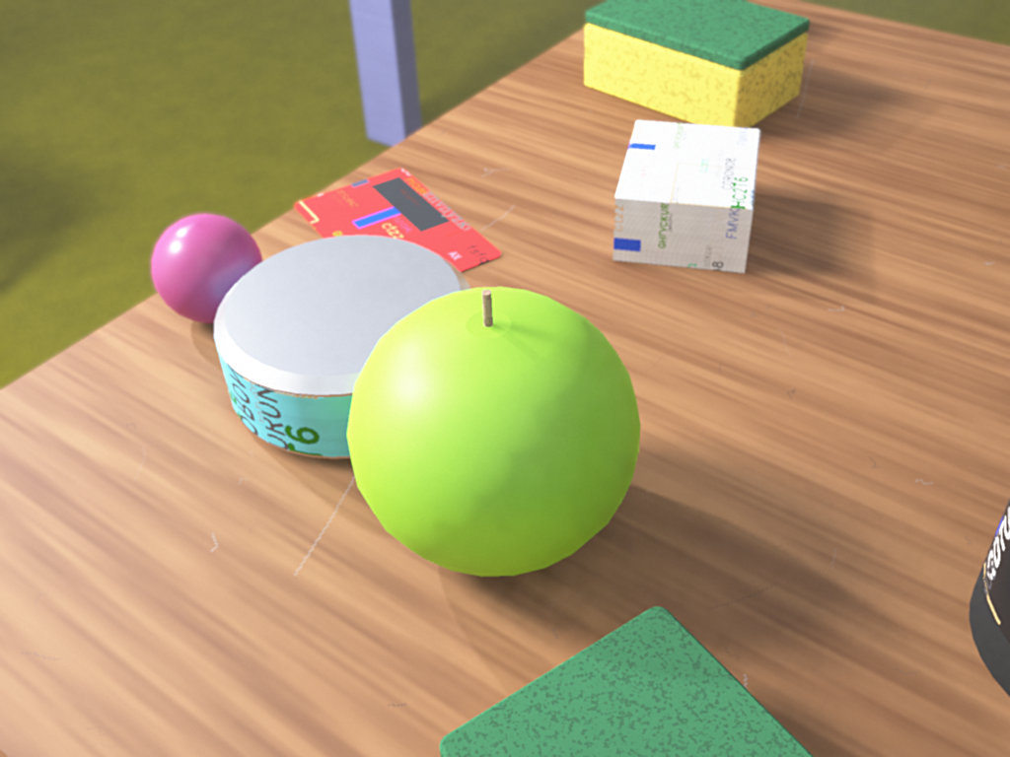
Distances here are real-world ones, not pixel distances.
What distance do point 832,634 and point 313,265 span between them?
203 mm

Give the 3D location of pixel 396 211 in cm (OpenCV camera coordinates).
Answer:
(-4.6, -7.1, 45.3)

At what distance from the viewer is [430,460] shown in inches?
10.19

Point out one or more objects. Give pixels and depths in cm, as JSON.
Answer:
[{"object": "sponge", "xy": [696, 57], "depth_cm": 48.2}, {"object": "ball", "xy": [202, 264], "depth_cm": 37.1}]

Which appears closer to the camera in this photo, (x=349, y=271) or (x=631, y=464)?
(x=631, y=464)

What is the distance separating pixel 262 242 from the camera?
439mm

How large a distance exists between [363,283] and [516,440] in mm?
120

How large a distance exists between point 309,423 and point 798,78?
31.7 cm

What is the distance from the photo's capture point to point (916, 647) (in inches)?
11.04

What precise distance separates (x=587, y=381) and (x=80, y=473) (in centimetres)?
17.6

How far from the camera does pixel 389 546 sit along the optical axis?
1.026ft

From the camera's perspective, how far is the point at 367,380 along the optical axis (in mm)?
277

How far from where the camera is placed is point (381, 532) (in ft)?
1.040

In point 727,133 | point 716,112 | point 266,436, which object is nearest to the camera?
point 266,436

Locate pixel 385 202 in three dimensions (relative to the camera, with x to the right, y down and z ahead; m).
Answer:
(-0.052, -0.076, 0.458)

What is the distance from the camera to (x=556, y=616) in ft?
0.957

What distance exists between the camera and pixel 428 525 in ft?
0.874

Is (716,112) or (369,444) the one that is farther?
(716,112)
